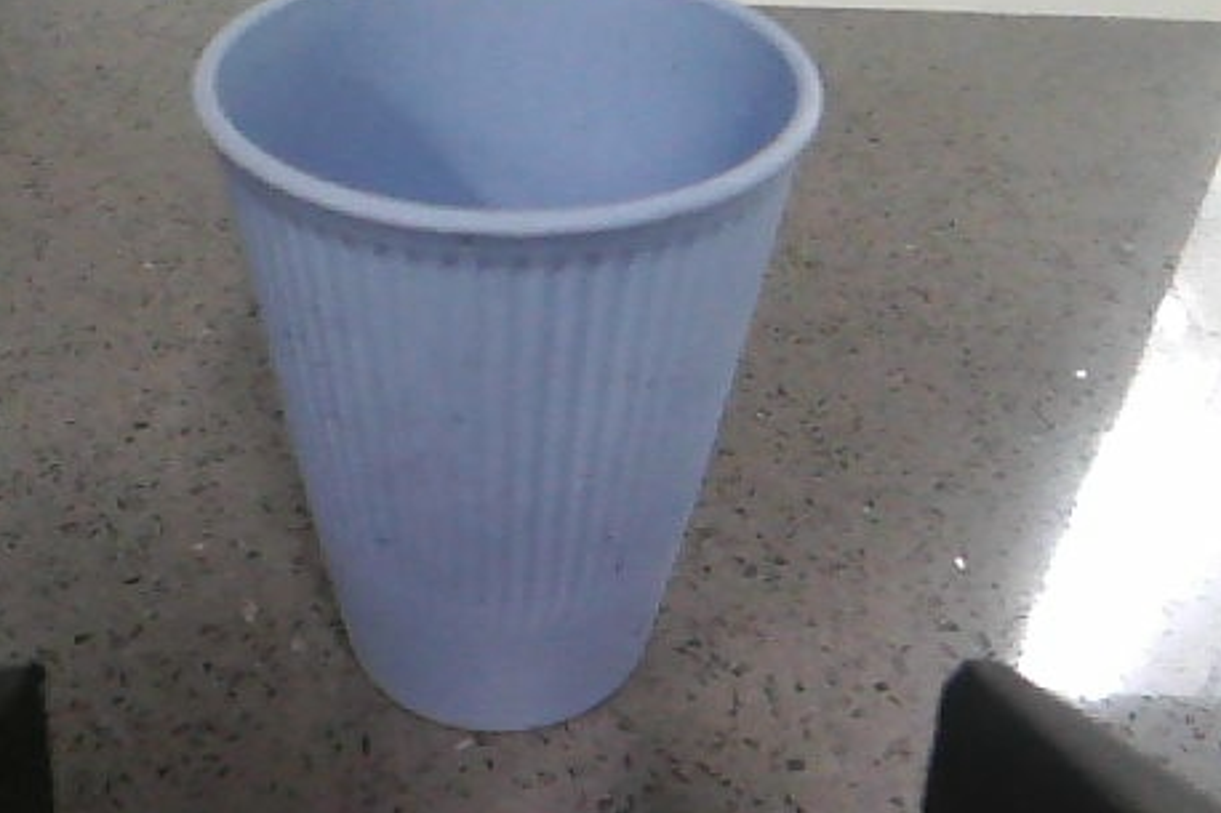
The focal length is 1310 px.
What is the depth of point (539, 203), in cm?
22.6
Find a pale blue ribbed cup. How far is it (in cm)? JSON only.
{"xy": [510, 166], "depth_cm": 22.3}
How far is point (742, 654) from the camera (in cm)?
23.6
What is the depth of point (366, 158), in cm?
21.4
